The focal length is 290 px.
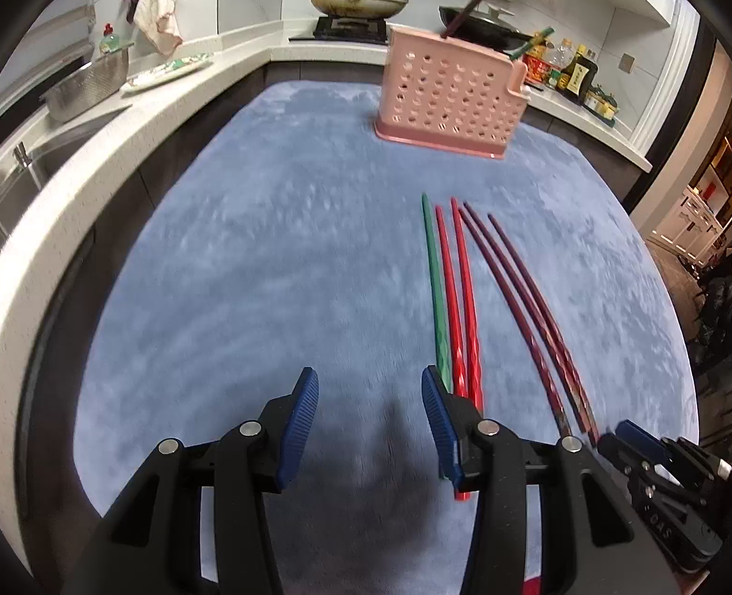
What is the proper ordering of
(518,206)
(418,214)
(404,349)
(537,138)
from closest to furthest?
(404,349)
(418,214)
(518,206)
(537,138)

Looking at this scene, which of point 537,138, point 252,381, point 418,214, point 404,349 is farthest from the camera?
point 537,138

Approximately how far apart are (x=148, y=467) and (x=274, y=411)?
0.046 m

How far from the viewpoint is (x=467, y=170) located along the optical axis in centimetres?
30.9

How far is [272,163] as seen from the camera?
0.273 metres

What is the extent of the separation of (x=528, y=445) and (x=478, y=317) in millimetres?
141

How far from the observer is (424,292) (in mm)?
208

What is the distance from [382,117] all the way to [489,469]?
14.15 inches

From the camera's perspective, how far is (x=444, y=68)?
233 millimetres

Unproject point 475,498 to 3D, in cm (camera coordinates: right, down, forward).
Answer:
(6.6, 12.2, 13.5)

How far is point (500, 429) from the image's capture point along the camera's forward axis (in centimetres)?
7.3

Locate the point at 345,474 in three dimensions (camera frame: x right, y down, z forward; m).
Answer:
(-0.012, 0.098, 0.139)

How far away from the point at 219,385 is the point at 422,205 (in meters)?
0.226

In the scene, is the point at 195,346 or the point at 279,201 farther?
the point at 279,201

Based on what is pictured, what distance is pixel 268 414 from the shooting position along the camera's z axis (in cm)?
8.4

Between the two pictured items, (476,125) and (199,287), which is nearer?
(199,287)

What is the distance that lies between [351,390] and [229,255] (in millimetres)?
137

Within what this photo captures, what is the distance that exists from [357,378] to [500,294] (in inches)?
5.22

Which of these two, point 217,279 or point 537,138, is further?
point 537,138

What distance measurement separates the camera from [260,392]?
0.158 m

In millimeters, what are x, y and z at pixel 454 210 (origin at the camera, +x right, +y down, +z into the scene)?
(84, -84, 261)

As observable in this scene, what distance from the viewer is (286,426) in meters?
0.080

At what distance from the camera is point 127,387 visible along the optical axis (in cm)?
14.2
